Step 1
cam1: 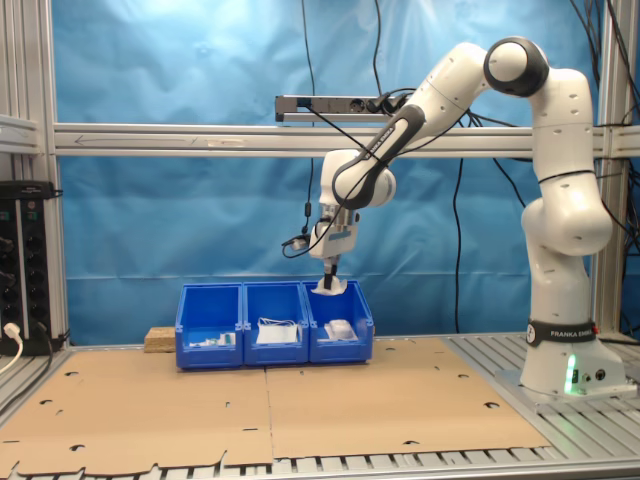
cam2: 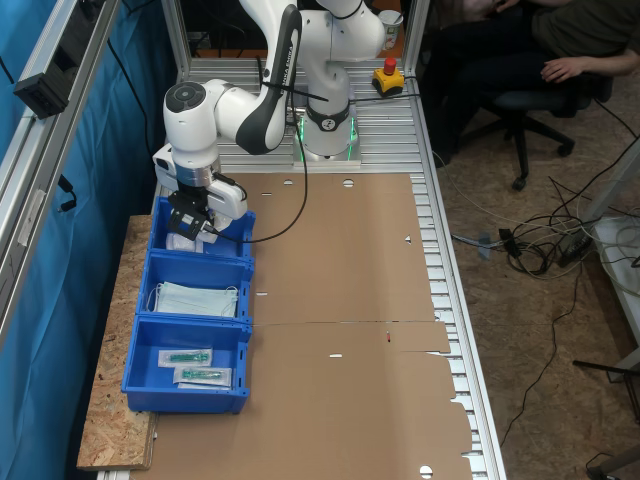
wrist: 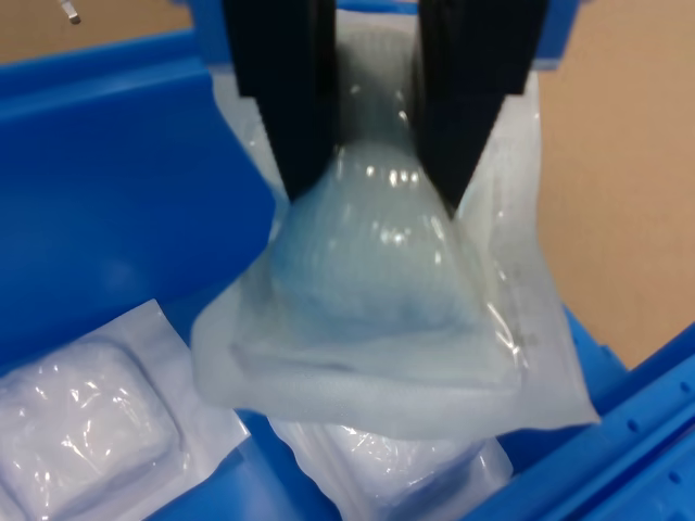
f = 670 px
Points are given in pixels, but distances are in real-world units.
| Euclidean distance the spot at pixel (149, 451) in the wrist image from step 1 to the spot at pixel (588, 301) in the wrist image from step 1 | 194 mm |
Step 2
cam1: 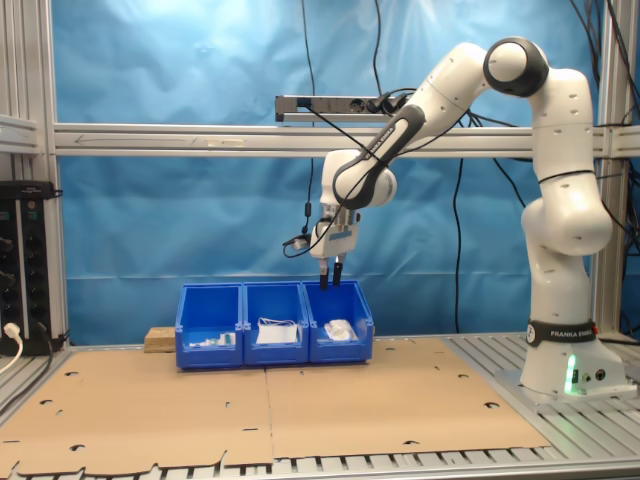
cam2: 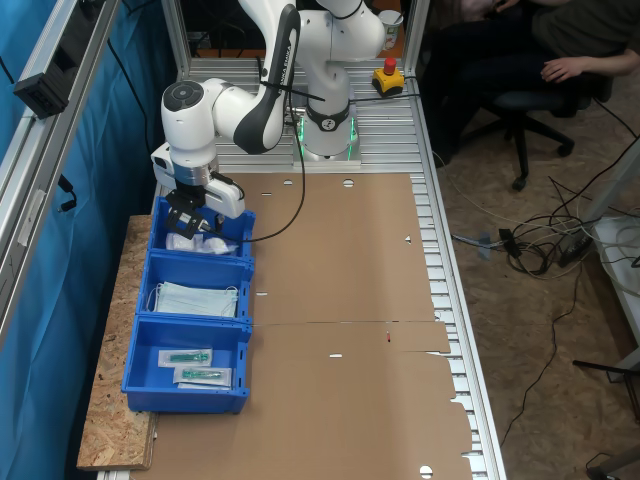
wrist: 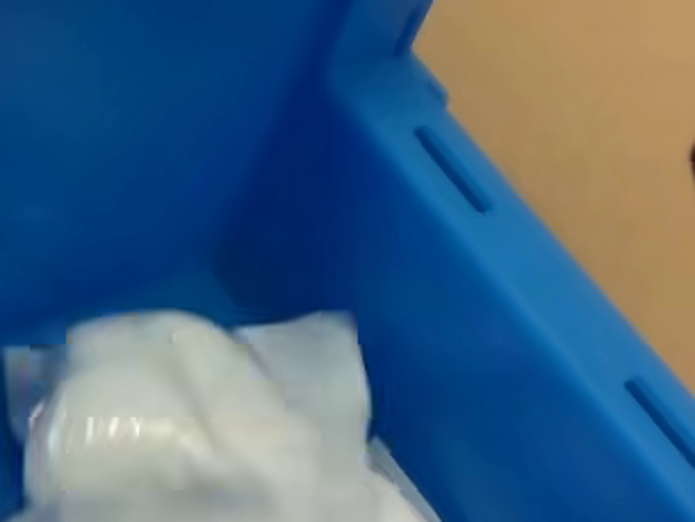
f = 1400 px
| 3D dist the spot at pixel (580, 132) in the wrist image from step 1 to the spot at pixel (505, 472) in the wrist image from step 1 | 182 mm |
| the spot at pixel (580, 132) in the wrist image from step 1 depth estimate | 344 mm |
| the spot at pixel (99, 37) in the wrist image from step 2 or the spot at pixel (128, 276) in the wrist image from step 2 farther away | the spot at pixel (128, 276) in the wrist image from step 2 |
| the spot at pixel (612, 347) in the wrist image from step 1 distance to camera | 292 mm |
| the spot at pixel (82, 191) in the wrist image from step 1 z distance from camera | 209 mm |
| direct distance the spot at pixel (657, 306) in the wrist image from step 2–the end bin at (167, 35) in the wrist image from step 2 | 136 mm |
